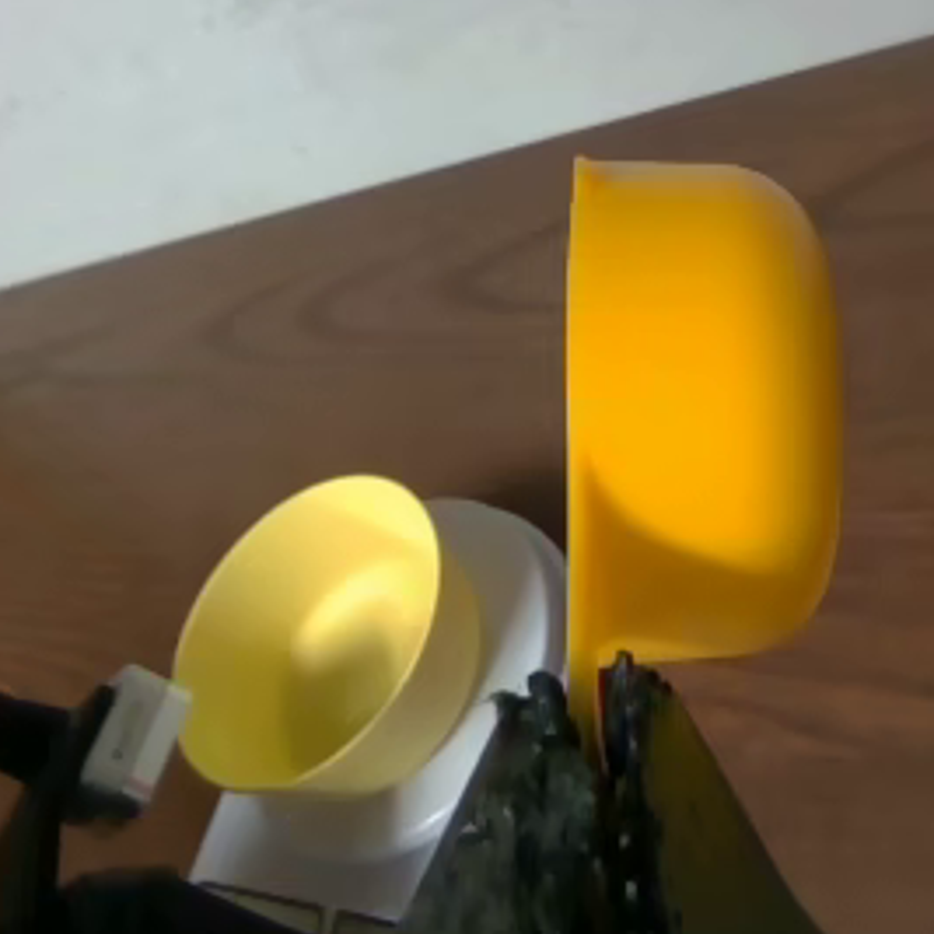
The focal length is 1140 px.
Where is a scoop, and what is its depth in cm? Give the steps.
Position in the image: (697, 337)
Opposite edges: (703, 166), (703, 655)
Span in the image = 655 - 166 = 489 px
True span ~ 4.7 cm
Depth = focal length * true span / span in the image = 1140 * 4.7 / 489 = 11.0 cm
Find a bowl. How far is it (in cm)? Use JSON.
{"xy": [327, 659], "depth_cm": 43.9}
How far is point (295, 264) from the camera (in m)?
0.724
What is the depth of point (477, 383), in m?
0.564
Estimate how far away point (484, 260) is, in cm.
62.2
